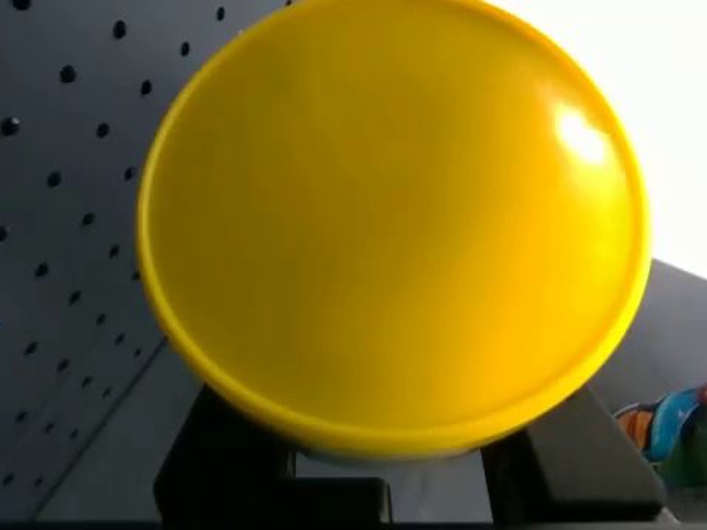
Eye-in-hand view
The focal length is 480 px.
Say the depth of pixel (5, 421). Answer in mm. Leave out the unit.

215

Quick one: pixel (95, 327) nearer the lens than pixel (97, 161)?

No.

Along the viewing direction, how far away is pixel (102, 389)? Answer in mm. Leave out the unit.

269

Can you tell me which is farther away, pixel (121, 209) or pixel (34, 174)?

pixel (121, 209)

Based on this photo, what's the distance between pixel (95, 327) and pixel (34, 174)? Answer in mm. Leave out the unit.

94

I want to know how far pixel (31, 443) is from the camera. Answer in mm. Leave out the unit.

236

